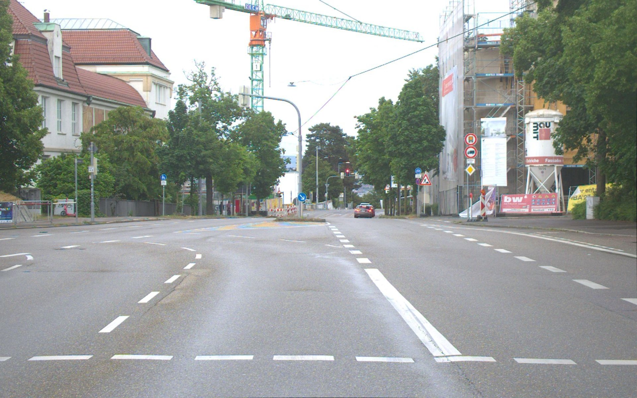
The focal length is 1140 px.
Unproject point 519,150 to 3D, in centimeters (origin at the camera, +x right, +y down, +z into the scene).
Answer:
(1365, -299, 7634)

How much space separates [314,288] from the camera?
1663cm

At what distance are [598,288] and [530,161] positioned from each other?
57.8 metres

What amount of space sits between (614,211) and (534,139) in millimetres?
25939

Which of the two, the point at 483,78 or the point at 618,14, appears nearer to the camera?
the point at 618,14

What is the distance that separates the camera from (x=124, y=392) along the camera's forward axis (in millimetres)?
8203

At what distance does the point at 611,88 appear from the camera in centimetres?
3854

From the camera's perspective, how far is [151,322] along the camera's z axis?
12413 mm

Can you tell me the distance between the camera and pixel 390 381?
8.83 m

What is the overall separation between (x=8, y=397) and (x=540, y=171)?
6526 centimetres

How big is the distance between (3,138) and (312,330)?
50.9 m

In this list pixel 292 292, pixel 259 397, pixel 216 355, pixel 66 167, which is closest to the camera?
pixel 259 397

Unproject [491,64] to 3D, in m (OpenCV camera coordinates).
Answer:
(11.91, -8.86, 77.53)

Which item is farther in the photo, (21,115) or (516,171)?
(516,171)

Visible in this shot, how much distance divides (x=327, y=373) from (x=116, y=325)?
399 cm

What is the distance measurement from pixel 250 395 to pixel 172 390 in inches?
23.5

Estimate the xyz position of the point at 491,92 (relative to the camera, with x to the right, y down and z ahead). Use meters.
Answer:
(11.93, -6.93, 77.66)

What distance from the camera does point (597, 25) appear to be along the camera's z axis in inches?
1566

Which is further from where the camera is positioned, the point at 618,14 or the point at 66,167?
the point at 66,167

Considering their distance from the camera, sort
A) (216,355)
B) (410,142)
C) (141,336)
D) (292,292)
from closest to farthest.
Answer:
(216,355)
(141,336)
(292,292)
(410,142)

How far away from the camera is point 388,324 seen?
12.4 meters

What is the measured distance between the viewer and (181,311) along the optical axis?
533 inches

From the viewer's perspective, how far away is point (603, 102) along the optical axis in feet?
128
